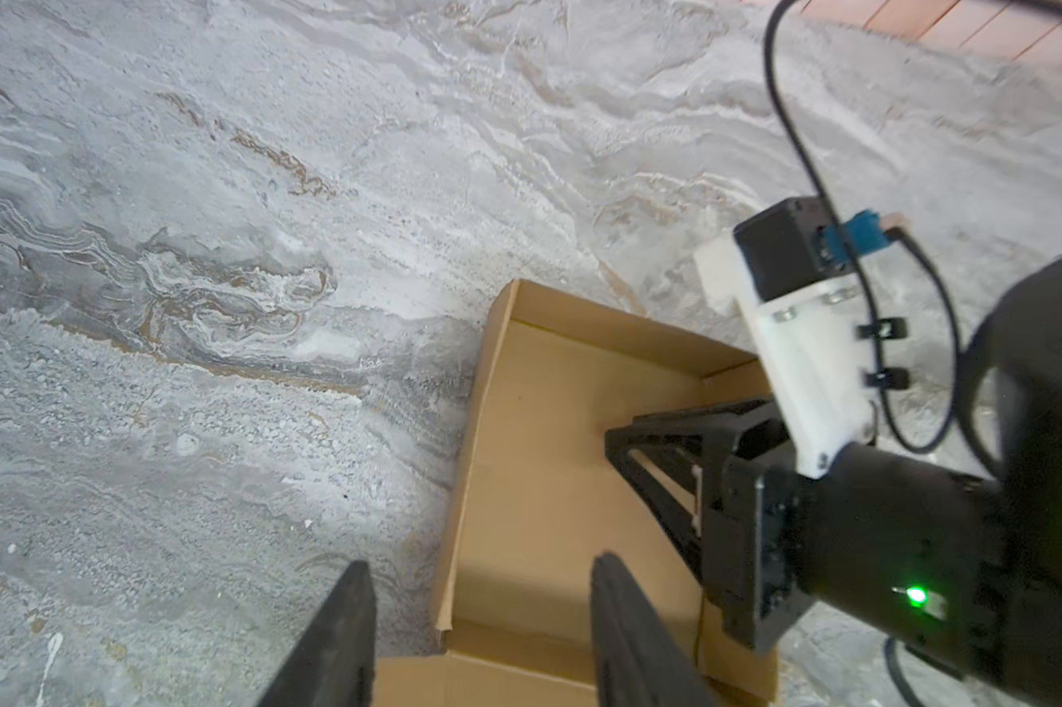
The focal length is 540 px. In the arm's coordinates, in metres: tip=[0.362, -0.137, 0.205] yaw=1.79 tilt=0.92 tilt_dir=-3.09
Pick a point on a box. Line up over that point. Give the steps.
Box: pixel (579, 367)
Where the gripper would land: (401, 557)
Gap right in the image ≈ 0.100 m
Gap up in the image ≈ 0.095 m
Image right, in the arm's axes = (cos(yaw), sin(yaw)) = (cos(1.79), sin(1.79)) = (-0.217, 0.976)
Image up, in the arm's axes = (-sin(yaw), cos(yaw)) = (-0.976, -0.217)
Move = gap right · image right + gap up · image up = 0.100 · (-0.217, 0.976) + 0.095 · (-0.976, -0.217) = (-0.114, 0.077) m
New position = tip + move = (0.362, -0.137) + (-0.114, 0.077) = (0.248, -0.060) m
Distance to move = √((-0.114)² + 0.077²) = 0.138 m
Lined up before the move (within 0.02 m)? 0.138 ≥ 0.02, so no
